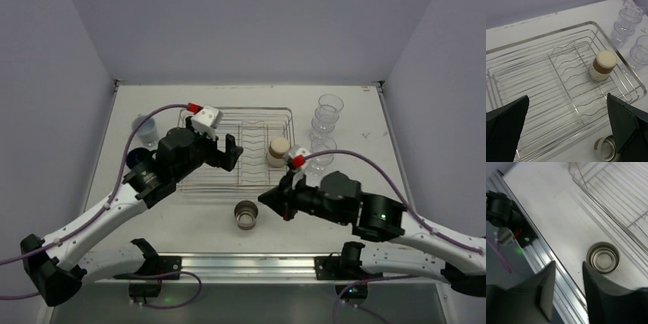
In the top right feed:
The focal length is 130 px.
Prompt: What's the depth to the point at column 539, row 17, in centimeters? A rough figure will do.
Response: Looks like 60 centimeters.

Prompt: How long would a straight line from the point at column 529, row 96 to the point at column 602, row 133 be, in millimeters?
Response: Close to 262 millimeters.

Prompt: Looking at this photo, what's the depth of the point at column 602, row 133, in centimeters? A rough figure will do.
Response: The depth is 40 centimeters.

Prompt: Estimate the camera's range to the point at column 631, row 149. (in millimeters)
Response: Around 85 millimeters.

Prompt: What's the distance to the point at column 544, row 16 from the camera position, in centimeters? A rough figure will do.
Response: Close to 61 centimeters.

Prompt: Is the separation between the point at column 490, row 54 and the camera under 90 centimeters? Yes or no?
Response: yes

